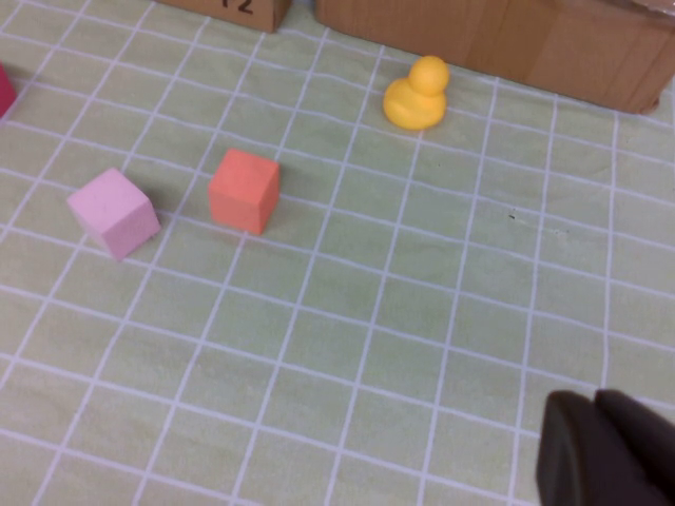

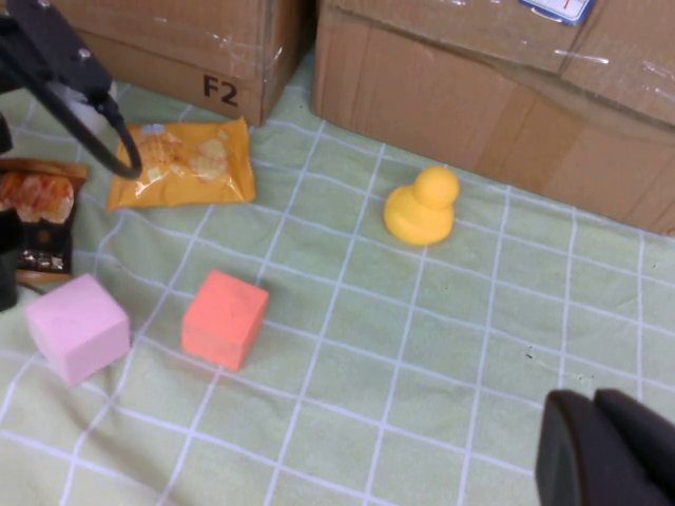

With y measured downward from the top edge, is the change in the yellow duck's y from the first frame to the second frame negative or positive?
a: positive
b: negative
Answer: a
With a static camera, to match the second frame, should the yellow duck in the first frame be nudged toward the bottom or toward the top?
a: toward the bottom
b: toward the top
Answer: a
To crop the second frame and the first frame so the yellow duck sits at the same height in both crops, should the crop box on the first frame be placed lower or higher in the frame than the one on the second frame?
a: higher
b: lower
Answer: a
